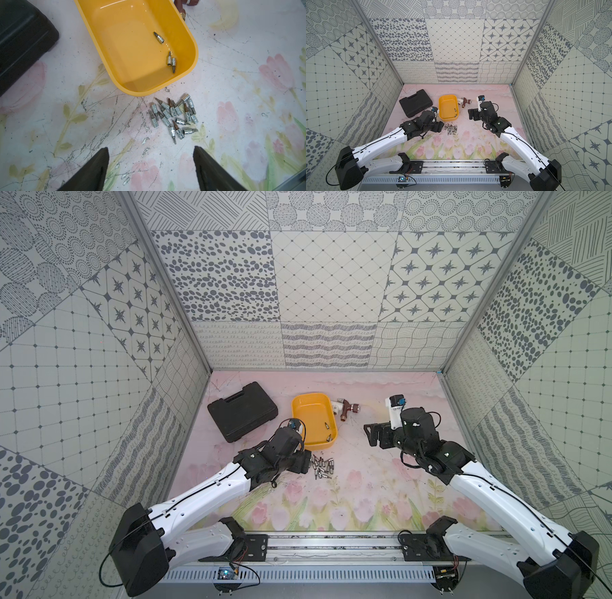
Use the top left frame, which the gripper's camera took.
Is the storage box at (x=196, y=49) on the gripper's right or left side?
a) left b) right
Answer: b
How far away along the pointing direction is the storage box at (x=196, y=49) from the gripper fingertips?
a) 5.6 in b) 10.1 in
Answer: a
